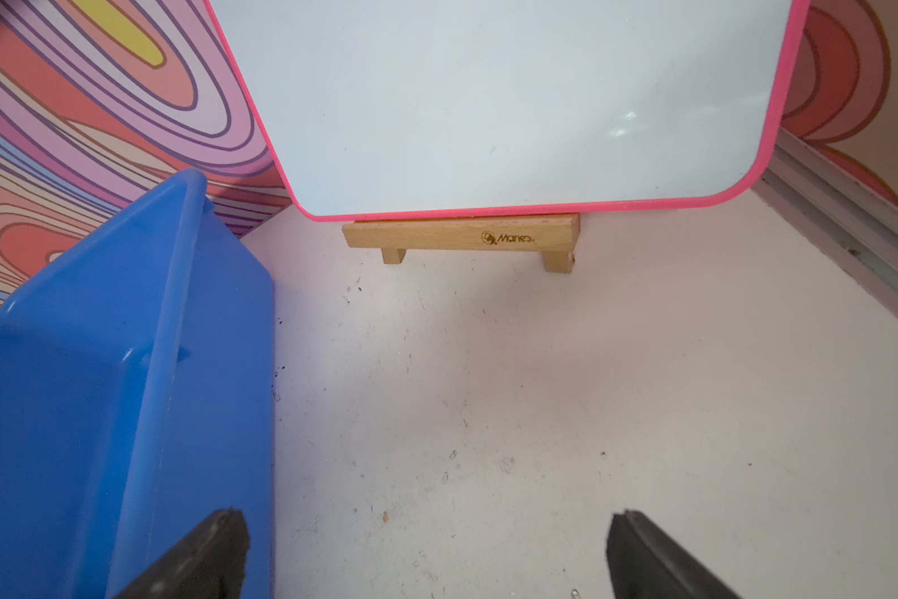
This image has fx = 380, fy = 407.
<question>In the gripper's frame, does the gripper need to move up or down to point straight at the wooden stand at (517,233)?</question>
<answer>up</answer>
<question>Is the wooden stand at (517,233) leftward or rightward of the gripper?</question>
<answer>right</answer>
